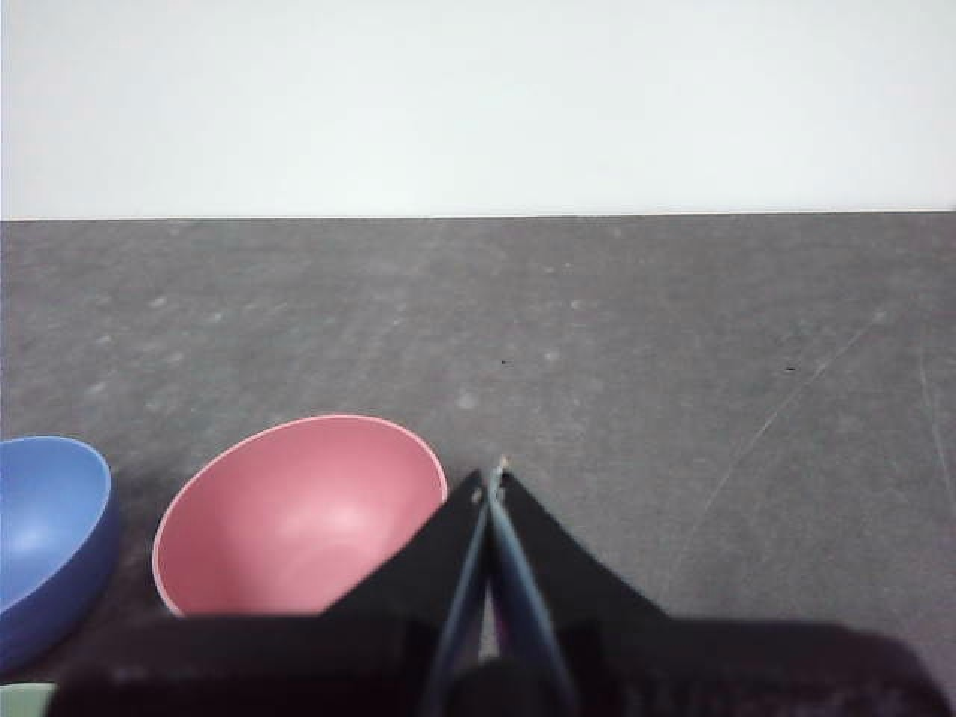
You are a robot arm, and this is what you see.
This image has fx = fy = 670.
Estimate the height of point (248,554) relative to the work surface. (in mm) Roughly 23 millimeters.
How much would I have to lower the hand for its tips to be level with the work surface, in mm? Roughly 238 millimeters.
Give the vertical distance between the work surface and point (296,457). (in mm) Roughly 52 millimeters.
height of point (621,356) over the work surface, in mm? Roughly 0 millimeters.
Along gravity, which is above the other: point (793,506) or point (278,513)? Point (278,513).
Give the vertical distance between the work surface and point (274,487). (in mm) Roughly 41 millimeters.
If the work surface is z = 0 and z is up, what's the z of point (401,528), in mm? Roughly 17 millimeters.
